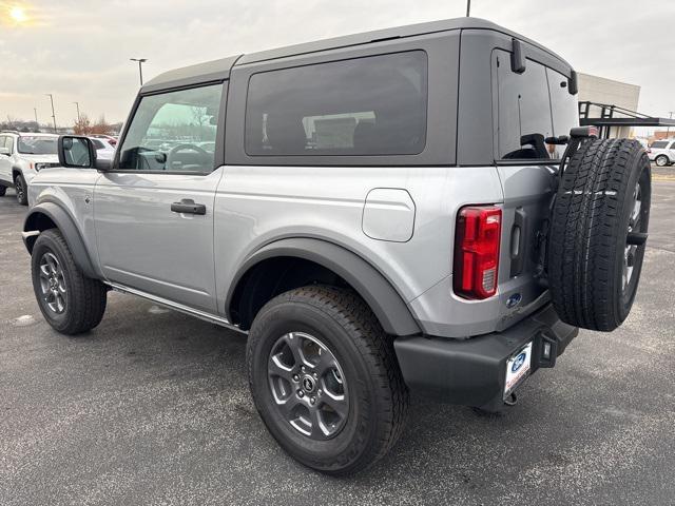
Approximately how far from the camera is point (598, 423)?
9.07 feet

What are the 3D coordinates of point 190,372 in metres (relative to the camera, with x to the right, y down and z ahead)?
(-1.01, 0.82, 3.38)

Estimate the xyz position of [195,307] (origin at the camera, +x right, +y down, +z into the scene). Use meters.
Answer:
(-0.86, 0.33, 2.98)

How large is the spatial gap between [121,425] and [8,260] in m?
5.27

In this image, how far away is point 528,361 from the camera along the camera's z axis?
2164mm

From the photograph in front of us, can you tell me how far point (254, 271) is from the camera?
2568 mm

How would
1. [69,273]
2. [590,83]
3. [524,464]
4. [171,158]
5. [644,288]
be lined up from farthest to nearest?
1. [590,83]
2. [644,288]
3. [69,273]
4. [171,158]
5. [524,464]

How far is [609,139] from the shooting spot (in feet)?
7.06

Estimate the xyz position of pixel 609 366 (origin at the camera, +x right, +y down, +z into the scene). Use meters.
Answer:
(1.93, 0.81, 3.49)

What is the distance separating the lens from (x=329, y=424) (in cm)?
237

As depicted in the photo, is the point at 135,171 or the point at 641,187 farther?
the point at 135,171

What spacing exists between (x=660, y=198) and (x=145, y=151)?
1468 centimetres

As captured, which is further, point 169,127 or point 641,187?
point 169,127

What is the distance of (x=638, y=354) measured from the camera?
12.1 ft

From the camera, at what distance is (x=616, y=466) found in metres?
2.38

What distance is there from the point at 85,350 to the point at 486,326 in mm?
3100

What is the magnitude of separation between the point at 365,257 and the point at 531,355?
865 mm

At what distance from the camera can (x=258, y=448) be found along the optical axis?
254 cm

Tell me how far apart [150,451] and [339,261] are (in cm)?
142

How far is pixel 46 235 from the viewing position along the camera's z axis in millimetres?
3918

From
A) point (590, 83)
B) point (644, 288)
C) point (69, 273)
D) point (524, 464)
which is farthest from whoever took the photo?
point (590, 83)

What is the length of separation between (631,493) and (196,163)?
2.75m

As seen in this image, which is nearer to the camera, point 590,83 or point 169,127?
point 169,127
